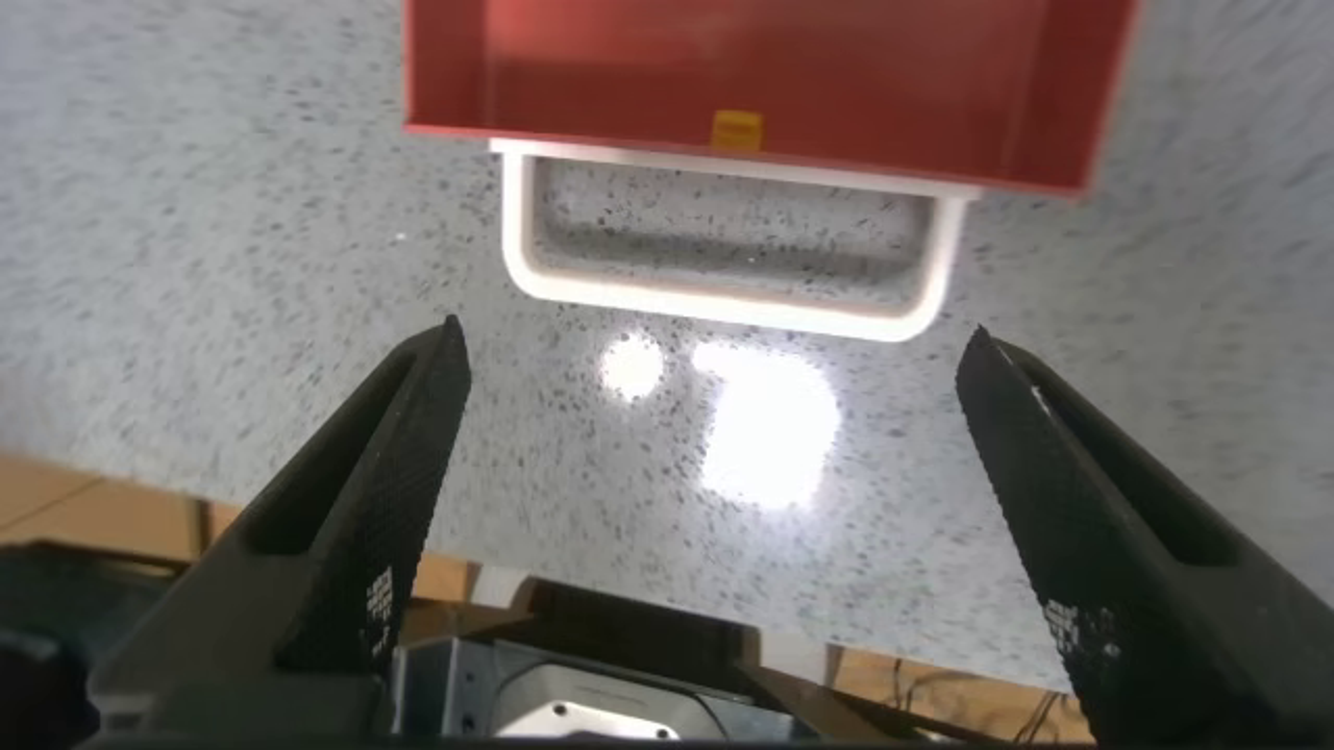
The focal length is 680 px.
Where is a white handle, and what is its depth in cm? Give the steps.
Location: (697, 301)
Edges: (503, 217), (951, 265)
Apparent size = sqrt((951 - 503)^2 + (265 - 217)^2) = 451 px
Actual size: about 14.8 cm
Distance from the camera = focal length * actual size / apparent size = 680 * 14.8 / 451 = 22.3 cm
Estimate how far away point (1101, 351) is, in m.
0.256
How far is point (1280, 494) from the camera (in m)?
0.264
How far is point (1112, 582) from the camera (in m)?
0.081
